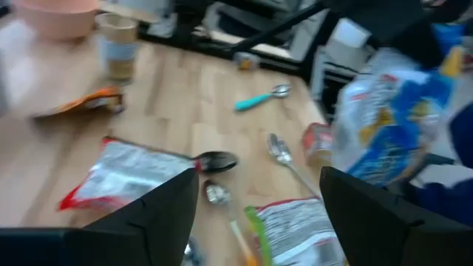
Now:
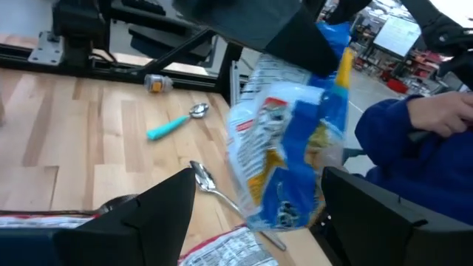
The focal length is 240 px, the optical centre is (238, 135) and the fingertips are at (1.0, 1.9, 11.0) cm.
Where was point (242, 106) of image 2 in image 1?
[358, 82]
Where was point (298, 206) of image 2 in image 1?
[402, 155]
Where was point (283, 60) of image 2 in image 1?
[400, 51]
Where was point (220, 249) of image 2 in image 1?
[293, 210]
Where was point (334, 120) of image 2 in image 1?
[435, 98]
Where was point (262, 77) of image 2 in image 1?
[381, 63]
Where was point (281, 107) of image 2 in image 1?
[394, 83]
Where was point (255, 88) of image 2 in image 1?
[372, 71]
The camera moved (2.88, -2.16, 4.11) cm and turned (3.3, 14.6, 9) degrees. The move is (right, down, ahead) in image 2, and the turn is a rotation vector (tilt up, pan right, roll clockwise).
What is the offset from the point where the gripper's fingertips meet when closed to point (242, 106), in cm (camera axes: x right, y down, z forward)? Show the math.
In image 1: (358, 82)
Lens distortion: small
Corrected for the turn = (358, 82) rotated by (-3.3, -14.6, -9) degrees = (281, 88)
Parallax in x = 281 - 242 = 39 px
Pixels from centre = 281 - 238 = 43 px
Depth = (focal length · move right - pixels from centre · move ahead) / parallax = (240 · 2.88 - 43 · 4.11) / 39 = (691.2 - 176.73) / 39 = 514.47 / 39 = 13.2 cm
Right of the camera = (x - centre x) · depth / focal length = (242 - 238) · 13.2 / 240 = 0.2 cm
Down from the camera = (y - centre y) · depth / focal length = (106 - 135) · 13.2 / 240 = -1.6 cm
From the fingertips = (right, down, depth) - fingertips = (0.2, -1.6, 13.2) - (1.0, 1.9, 11.0) = (-0.8, -3.5, 2.2) cm
Would closing now pinch that exact spot? no
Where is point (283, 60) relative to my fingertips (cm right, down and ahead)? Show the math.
In image 1: (400, 51)
Lens distortion: too large to triangulate
Estimated depth ≈ 12.7 cm
Right of the camera = (x - centre x) · depth / focal length = (283 - 238) · 12.7 / 240 = 2.4 cm
Down from the camera = (y - centre y) · depth / focal length = (60 - 135) · 12.7 / 240 = -4.0 cm
From the fingertips = (right, down, depth) - fingertips = (2.4, -4.0, 12.7) - (1.0, 1.9, 11.0) = (1.4, -5.9, 1.7) cm
Would closing now pinch that exact spot? no
